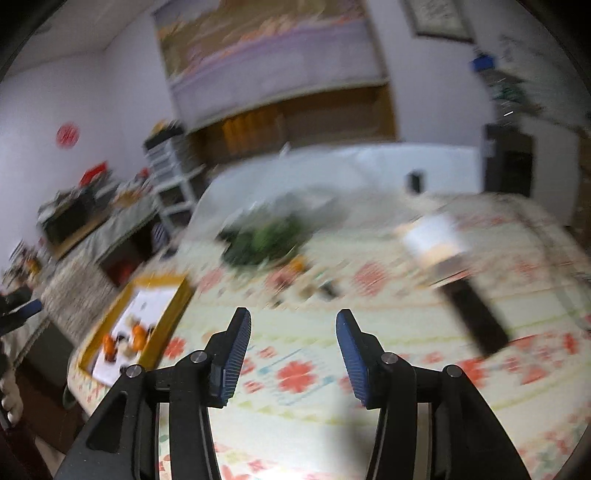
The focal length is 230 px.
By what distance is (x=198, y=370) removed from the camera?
0.07 meters

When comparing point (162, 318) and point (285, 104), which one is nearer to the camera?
point (162, 318)

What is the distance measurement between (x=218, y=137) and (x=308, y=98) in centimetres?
80.2

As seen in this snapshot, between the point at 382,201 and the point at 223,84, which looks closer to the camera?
the point at 382,201

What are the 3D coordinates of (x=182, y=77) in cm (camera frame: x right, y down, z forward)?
(-83.9, -136.0, 118.8)

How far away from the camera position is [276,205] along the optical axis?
620mm

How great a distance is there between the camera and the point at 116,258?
1.50 m

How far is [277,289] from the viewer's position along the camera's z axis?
1.462ft

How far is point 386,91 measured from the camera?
3.433ft

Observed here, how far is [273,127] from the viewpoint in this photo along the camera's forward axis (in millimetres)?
1471

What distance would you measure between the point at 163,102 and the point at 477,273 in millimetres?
2167

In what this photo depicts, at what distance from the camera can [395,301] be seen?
346mm

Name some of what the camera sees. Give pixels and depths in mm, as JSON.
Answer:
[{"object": "tray", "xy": [177, 303], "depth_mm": 440}, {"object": "dark strip", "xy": [478, 317], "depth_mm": 250}]

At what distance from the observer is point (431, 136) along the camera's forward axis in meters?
1.11

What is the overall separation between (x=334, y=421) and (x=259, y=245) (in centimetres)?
38.2

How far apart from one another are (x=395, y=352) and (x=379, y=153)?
2.808ft

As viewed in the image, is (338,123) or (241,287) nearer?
(241,287)

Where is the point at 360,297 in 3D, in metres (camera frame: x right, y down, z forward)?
(0.118, 0.074, 0.375)
